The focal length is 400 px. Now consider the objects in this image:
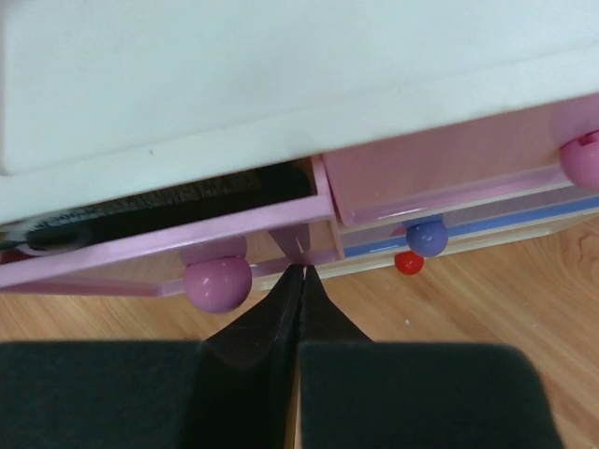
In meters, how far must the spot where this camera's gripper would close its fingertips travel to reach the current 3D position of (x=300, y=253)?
0.02

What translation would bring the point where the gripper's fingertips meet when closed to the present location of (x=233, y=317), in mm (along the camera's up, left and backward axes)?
(-53, 51, -163)

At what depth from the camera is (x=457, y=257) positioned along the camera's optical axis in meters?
0.29

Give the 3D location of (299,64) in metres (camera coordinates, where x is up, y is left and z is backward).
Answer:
(0.033, 0.000, -0.081)

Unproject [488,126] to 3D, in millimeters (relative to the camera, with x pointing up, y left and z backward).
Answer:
(21, -40, -82)

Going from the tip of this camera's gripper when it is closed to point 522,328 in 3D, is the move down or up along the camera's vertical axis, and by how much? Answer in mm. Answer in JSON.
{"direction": "down", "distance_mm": 56}

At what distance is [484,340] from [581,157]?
213 millimetres

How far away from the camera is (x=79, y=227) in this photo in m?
0.09

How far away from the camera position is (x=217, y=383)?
0.133 ft

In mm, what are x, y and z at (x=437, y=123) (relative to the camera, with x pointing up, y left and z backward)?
(19, -26, -73)

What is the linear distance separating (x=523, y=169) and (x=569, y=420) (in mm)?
235

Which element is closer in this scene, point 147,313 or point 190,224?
point 190,224

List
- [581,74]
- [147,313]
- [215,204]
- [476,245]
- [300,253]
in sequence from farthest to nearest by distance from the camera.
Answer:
[147,313] → [476,245] → [300,253] → [215,204] → [581,74]

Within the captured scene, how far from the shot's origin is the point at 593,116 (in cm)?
9.1

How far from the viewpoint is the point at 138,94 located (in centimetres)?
8.6

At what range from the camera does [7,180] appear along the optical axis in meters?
0.08

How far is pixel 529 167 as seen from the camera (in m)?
0.12

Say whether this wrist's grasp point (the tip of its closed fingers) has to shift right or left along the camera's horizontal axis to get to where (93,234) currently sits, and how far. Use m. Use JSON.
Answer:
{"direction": "left", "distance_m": 0.048}

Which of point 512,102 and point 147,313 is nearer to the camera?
point 512,102

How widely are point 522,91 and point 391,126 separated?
2.5 cm

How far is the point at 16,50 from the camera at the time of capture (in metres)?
0.09

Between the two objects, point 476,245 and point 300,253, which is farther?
point 476,245

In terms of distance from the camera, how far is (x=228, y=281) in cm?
11.7

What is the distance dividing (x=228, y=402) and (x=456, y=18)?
3.11 inches

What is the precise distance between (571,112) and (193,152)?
0.08 meters

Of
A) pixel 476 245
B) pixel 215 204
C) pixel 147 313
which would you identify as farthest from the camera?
pixel 147 313

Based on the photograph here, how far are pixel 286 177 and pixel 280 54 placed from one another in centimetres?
2.5
